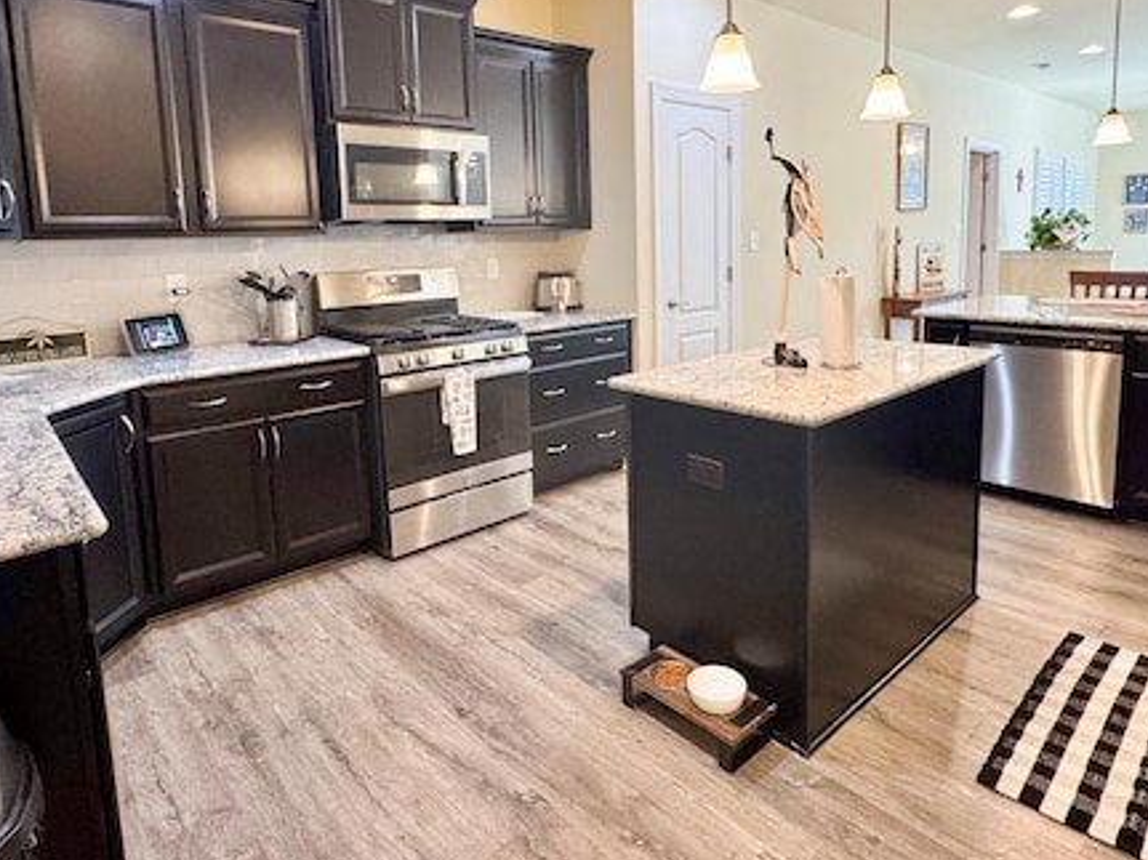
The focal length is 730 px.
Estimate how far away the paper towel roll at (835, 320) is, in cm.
226.4
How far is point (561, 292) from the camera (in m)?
4.31
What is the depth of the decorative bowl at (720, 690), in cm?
193.1
